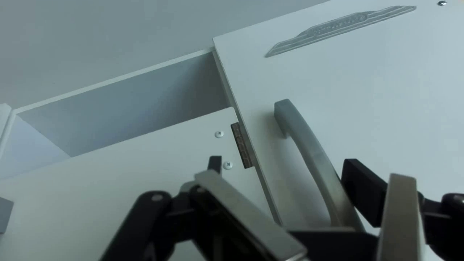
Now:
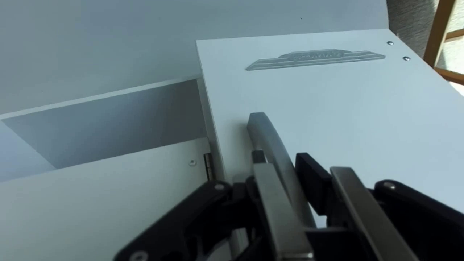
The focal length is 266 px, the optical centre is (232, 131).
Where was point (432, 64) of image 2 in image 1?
hidden
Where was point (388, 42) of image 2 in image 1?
out of view
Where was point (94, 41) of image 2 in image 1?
[101, 22]
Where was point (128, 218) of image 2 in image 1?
hidden
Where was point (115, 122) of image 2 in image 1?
[131, 106]
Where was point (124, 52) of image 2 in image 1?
[133, 32]
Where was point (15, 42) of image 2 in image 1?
[21, 32]
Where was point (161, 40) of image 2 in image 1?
[170, 15]
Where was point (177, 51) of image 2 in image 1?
[187, 25]
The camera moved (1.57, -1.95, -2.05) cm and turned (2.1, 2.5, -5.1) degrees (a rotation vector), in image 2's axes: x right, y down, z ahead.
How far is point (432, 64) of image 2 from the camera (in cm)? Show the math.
Match in image 1: hidden, so can't triangulate
Depth ≈ 126.8 cm
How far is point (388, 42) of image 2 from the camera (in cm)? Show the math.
Match in image 1: out of view, so can't triangulate
Depth ≈ 31.5 cm
